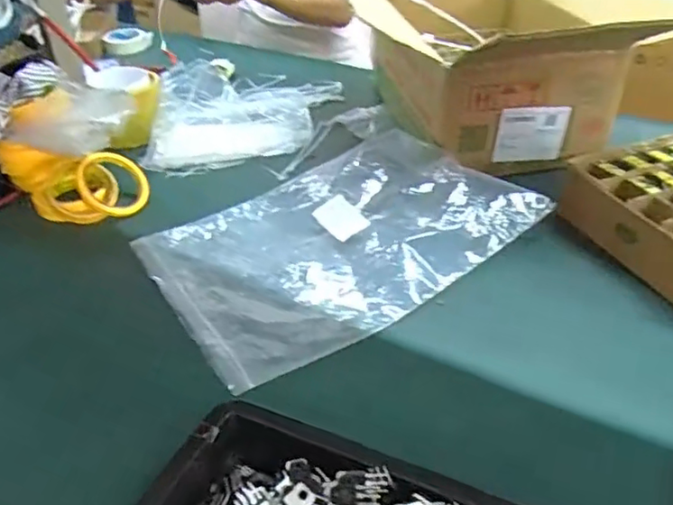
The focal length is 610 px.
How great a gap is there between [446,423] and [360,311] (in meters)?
0.171

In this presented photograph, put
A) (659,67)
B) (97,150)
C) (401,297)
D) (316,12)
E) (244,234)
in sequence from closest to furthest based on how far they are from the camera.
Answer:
(401,297) → (244,234) → (97,150) → (316,12) → (659,67)

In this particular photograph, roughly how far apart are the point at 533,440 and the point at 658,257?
266mm

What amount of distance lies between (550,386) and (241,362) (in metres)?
0.296

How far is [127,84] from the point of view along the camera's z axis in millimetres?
1011

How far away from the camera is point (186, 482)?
437mm

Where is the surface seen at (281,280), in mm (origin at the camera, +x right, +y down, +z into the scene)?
(-63, 33, 707)

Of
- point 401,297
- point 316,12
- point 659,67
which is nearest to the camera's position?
point 401,297

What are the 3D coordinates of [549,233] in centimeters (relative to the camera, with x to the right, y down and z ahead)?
(25.3, -2.3, 72.4)

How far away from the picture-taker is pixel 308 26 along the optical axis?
5.020 feet

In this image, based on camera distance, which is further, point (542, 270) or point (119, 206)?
point (119, 206)

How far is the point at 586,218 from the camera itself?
28.41 inches

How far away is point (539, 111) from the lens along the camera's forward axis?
841 mm

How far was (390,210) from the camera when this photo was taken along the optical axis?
76.6cm

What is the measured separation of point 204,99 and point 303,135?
193 millimetres

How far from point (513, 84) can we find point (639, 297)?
1.050 feet

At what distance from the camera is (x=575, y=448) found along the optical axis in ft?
1.647

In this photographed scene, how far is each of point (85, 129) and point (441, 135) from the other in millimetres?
498

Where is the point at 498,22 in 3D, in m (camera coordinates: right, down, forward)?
(0.309, -0.438, 1.164)

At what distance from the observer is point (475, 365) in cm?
59.4

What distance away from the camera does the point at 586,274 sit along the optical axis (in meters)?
0.677

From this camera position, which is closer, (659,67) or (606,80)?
(606,80)
